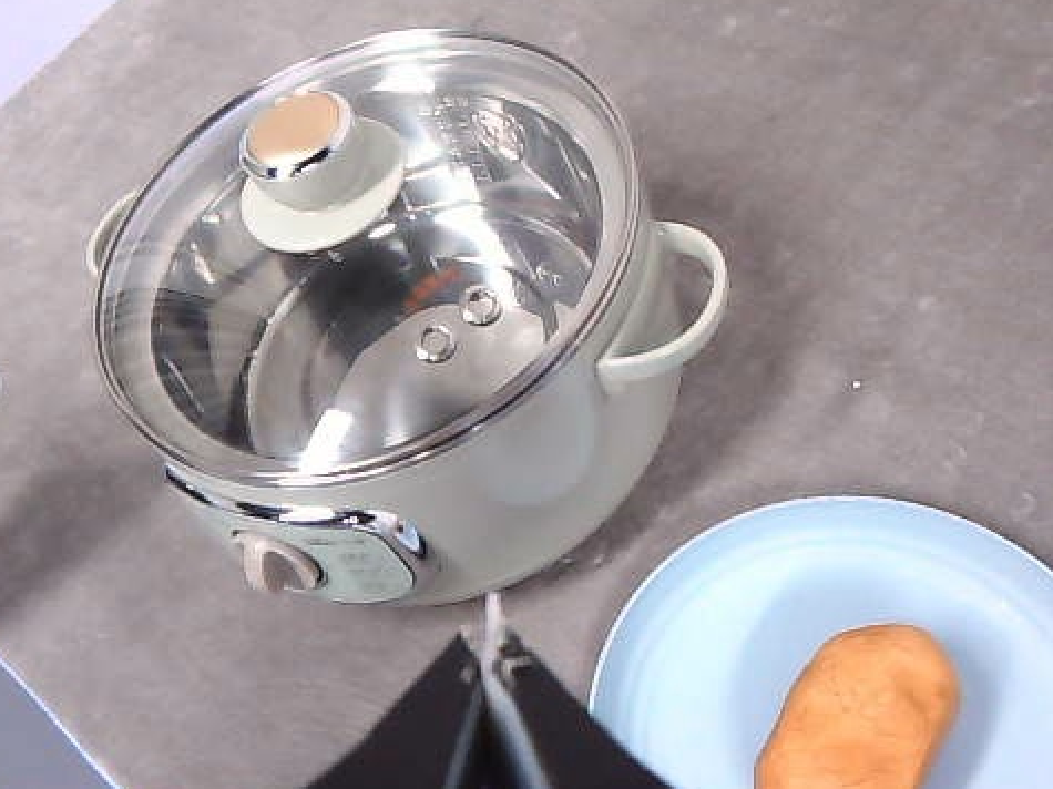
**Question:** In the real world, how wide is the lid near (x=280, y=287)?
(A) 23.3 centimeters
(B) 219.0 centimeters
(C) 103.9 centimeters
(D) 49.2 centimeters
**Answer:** (A) 23.3 centimeters

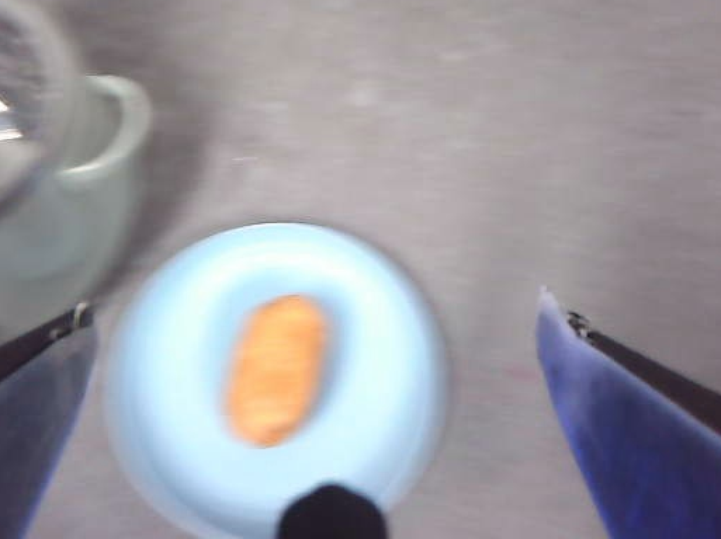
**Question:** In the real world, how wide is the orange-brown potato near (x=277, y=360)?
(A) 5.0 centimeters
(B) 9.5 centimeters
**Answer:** (A) 5.0 centimeters

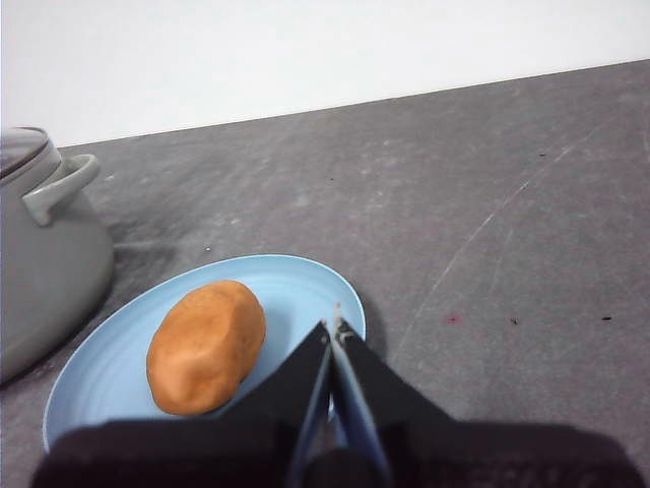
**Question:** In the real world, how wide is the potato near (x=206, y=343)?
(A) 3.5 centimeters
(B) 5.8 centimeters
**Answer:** (B) 5.8 centimeters

